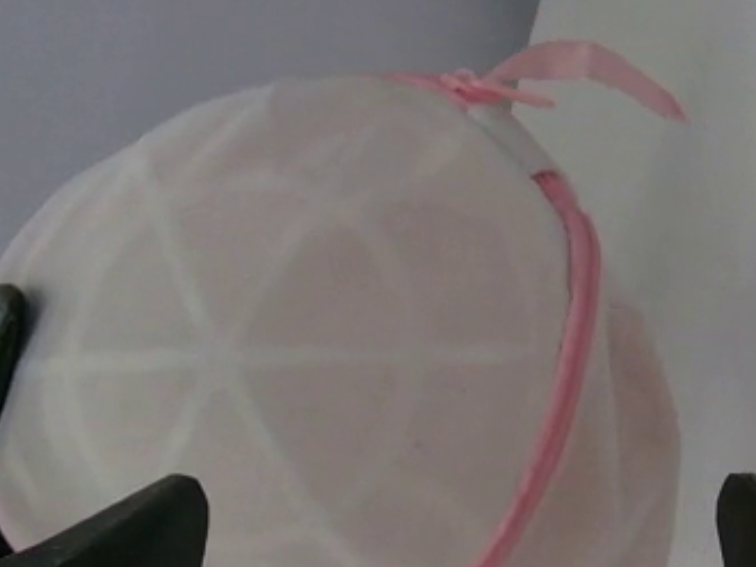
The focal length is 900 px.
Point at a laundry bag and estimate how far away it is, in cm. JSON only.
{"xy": [330, 300], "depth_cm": 20.1}
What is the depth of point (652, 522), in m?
0.22
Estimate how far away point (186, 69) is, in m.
0.67
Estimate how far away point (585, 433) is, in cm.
20.0
